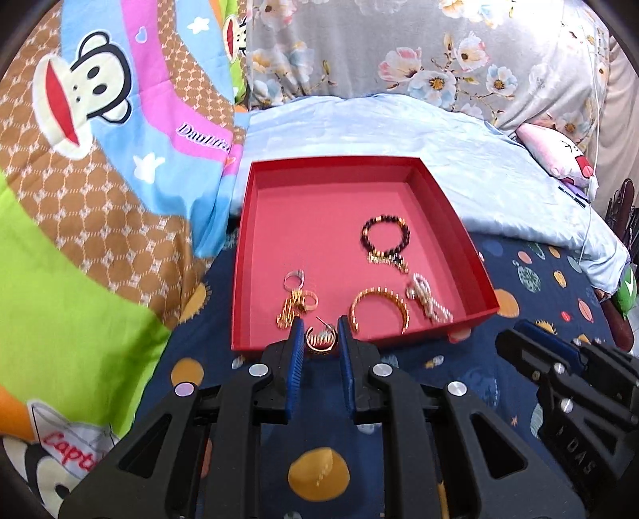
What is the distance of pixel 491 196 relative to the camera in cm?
37.4

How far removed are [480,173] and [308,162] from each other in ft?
1.363

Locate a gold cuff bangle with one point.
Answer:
[380, 310]

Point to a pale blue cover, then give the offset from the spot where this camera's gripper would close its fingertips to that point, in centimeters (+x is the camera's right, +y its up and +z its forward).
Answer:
[399,132], offset (23.4, 40.7, 49.2)

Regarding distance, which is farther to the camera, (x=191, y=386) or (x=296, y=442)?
(x=296, y=442)

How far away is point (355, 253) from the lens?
10.87 inches

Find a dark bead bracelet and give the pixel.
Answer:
(385,236)

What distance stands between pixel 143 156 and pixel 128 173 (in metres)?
0.056

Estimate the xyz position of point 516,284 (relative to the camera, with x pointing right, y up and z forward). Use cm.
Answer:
(27.6, -3.5, 26.4)

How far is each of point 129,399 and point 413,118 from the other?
3.456 feet

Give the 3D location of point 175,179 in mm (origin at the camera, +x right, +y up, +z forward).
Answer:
(-203, 113, 292)

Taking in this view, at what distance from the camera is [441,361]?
19.6 cm

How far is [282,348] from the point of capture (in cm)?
9.6

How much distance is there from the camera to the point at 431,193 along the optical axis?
0.299 metres

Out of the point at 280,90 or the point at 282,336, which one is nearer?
the point at 282,336

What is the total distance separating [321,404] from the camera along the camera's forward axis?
0.176 metres

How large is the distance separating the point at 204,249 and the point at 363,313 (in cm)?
21.8

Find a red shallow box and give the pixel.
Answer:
[463,240]

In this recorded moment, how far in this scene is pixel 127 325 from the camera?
6.72 inches

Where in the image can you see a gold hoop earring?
(320,339)

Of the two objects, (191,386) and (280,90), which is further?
(280,90)

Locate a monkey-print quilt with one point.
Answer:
(100, 180)

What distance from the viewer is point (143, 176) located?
0.901ft
